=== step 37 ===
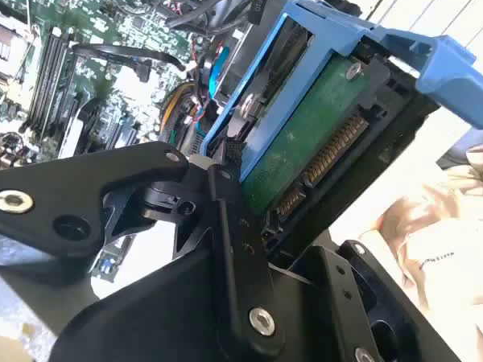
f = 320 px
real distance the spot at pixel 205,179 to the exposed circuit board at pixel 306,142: 3.7 centimetres
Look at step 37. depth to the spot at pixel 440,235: 61.0 centimetres
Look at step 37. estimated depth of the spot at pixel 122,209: 9.8 centimetres
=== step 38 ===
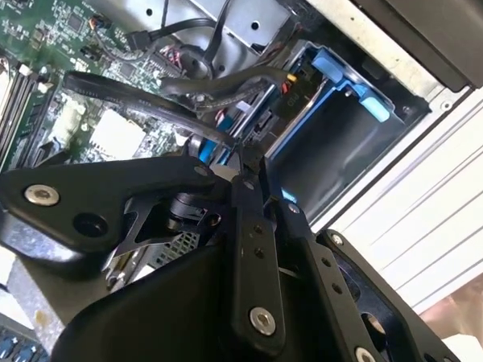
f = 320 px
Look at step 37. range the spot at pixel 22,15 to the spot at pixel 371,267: 45.3 centimetres
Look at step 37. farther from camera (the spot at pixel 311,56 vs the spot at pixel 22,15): the spot at pixel 22,15
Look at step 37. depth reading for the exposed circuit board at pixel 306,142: 10.7 centimetres
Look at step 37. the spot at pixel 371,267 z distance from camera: 10.9 centimetres
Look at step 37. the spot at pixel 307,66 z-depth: 12.0 centimetres
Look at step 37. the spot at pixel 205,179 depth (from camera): 11.5 centimetres
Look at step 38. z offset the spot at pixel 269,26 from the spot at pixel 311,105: 2.8 centimetres
